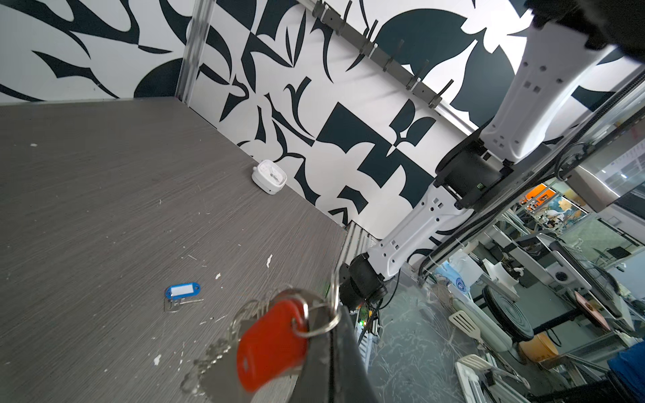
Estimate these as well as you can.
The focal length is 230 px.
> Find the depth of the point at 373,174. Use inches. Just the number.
28.9
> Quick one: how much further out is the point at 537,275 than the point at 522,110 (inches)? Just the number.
15.3
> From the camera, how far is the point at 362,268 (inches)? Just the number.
18.1
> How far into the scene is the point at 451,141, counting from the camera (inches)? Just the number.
25.3
